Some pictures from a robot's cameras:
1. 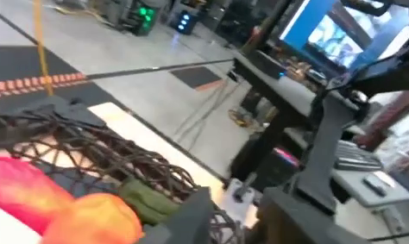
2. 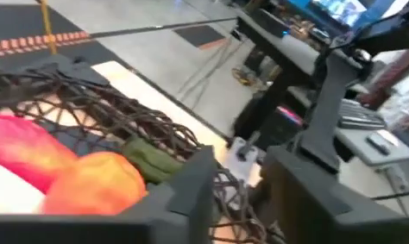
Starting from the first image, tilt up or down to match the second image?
Down.
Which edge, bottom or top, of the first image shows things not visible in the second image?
Top.
